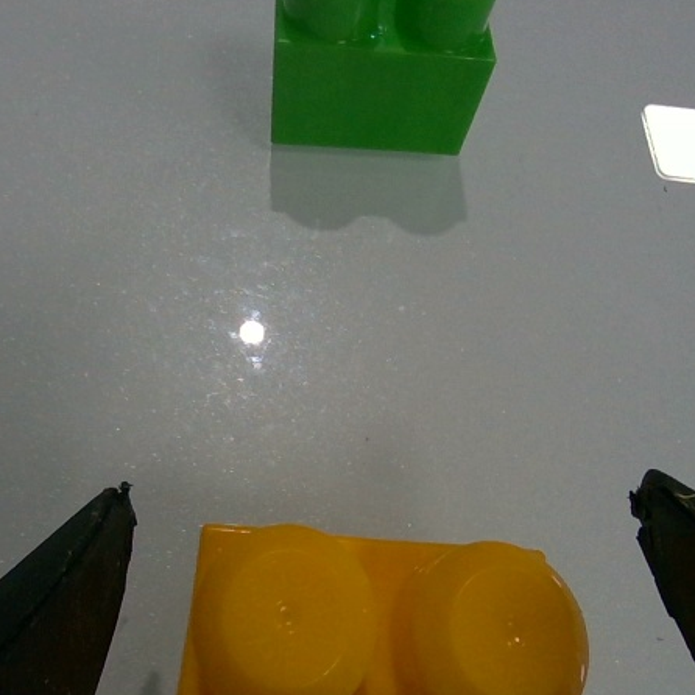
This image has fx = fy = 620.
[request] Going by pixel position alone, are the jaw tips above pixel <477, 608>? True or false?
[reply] True.
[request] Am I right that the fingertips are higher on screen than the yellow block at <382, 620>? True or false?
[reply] True.
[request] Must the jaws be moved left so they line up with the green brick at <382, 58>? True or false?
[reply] false
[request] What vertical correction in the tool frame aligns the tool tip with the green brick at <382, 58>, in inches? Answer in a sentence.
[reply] For the arm to point straight at the green brick at <382, 58>, its up/down shift in the end effector's frame is 2.1 in up.
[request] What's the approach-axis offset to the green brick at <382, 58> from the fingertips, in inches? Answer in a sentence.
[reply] The forward distance from the fingertips along the gripper's pointing direction to the green brick at <382, 58> is 4.5 in.
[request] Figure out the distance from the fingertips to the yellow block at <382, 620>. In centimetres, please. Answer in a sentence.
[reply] The yellow block at <382, 620> lies roughly 2.2 cm from the fingertips.
